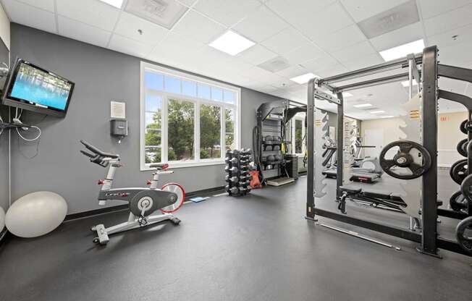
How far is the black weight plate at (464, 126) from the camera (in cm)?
334.1
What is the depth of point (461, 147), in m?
3.31
